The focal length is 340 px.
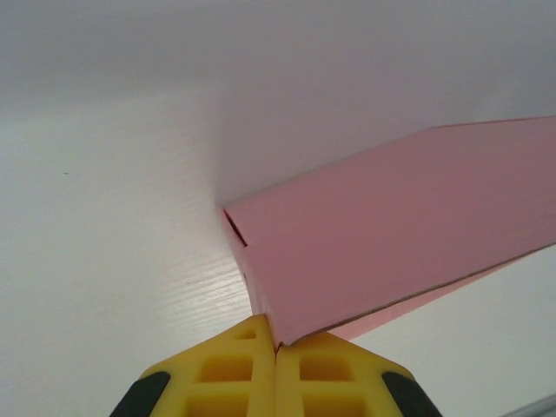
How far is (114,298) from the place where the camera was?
19.7cm

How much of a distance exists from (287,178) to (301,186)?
1.6 centimetres

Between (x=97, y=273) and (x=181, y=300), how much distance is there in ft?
0.16

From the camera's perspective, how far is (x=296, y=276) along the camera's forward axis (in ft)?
0.28

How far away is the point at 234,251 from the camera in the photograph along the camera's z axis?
0.677ft

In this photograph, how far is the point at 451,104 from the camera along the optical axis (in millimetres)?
226

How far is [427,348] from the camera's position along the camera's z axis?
262mm

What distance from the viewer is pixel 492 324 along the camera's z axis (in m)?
0.27

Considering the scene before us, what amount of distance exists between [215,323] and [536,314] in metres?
0.27

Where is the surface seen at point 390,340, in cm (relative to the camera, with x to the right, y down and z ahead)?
(8.5, 9.8, 25.0)

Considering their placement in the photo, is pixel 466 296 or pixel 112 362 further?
pixel 466 296

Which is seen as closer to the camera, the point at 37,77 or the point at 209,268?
the point at 37,77

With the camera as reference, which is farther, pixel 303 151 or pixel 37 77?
pixel 303 151

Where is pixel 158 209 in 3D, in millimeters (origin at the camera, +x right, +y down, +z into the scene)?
(-66, 1, 193)

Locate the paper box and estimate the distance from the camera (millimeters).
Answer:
(391, 235), 97 millimeters

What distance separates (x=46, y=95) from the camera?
16.6 centimetres

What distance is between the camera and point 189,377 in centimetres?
6.2

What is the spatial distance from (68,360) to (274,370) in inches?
7.37
